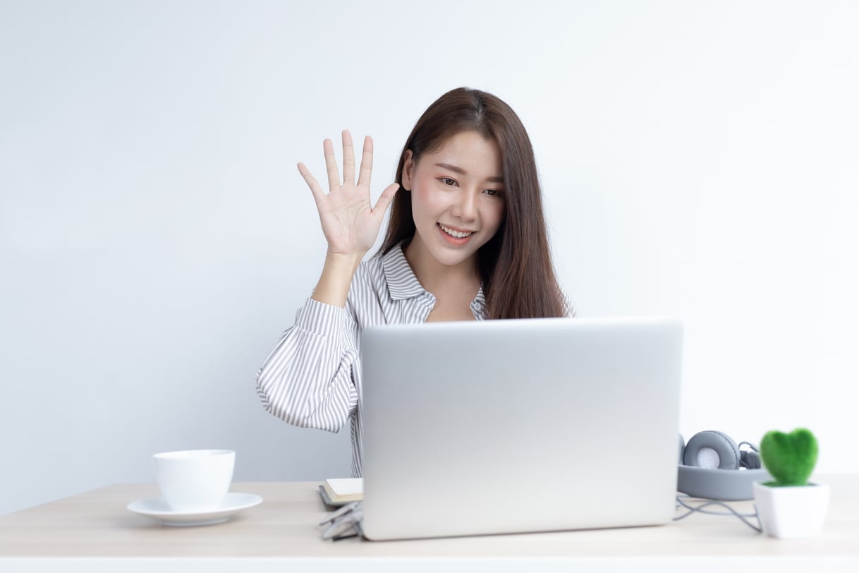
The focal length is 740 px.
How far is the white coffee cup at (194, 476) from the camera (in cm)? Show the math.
Opposite edges: (155, 469), (234, 469)
True size across the view ≈ 9.3 cm
Apparent size = 234 − 155 = 79 px
Depth = focal length × true size / apparent size = 740 × 9.3 / 79 = 87.1 cm
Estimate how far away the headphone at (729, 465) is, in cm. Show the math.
Opposite edges: (677, 477), (770, 477)
True size across the view ≈ 13.0 cm
Apparent size = 770 − 677 = 93 px
Depth = focal length × true size / apparent size = 740 × 13.0 / 93 = 103.4 cm
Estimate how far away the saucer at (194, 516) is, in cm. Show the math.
Opposite edges: (128, 510), (262, 501)
True size across the view ≈ 16.0 cm
Apparent size = √((262 − 128)² + (510 − 501)²) = 134 px
Depth = focal length × true size / apparent size = 740 × 16.0 / 134 = 88.4 cm
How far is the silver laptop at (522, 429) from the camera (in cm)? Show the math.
Opposite edges: (362, 429), (677, 429)
True size across the view ≈ 32.2 cm
Apparent size = 677 − 362 = 315 px
Depth = focal length × true size / apparent size = 740 × 32.2 / 315 = 75.6 cm
